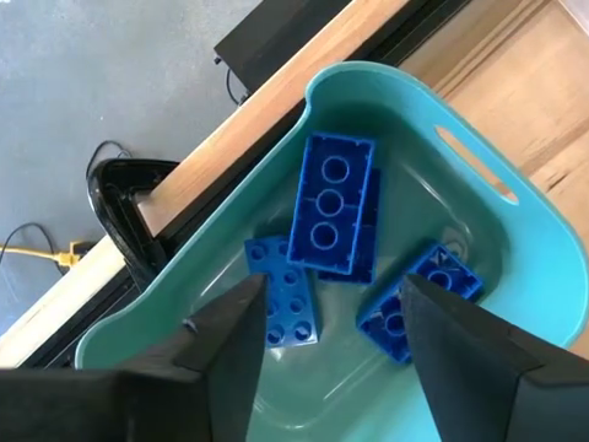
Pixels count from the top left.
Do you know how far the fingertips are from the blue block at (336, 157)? Close to 9 cm.
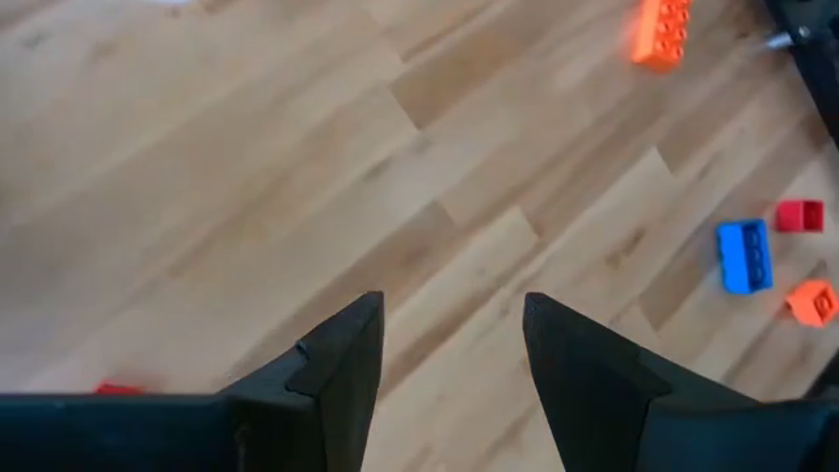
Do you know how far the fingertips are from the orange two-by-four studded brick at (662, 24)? Close to 37 cm.
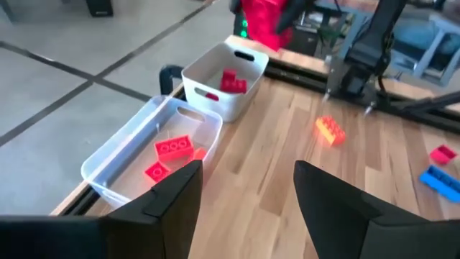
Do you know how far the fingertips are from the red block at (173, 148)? Close to 33 cm.
